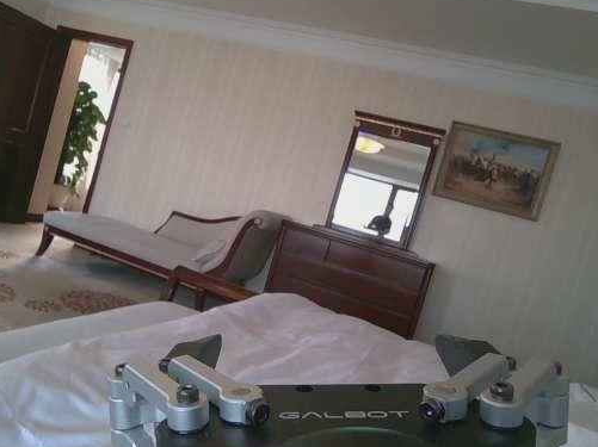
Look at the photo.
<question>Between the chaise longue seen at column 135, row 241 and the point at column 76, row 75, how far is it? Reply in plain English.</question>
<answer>2.31 meters</answer>
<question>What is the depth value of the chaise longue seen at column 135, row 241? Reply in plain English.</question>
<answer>It's about 3.67 meters away.</answer>
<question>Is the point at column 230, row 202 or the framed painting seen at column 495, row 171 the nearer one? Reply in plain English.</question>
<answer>The framed painting seen at column 495, row 171, it seems.</answer>
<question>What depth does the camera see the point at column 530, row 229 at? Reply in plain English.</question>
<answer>Roughly 3.46 meters from the viewpoint.</answer>
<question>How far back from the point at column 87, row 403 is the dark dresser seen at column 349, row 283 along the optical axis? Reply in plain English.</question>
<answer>by 2.65 meters</answer>
